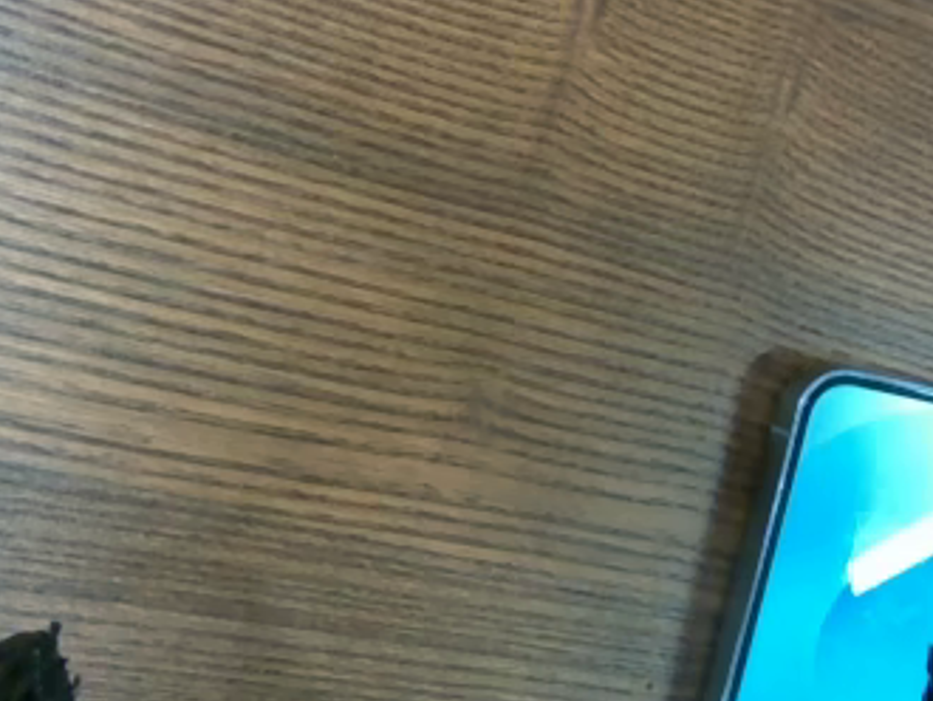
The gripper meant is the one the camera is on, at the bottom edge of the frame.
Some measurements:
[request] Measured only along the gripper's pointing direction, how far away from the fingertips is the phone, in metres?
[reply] Around 0.06 metres
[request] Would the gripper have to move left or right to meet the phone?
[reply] Right
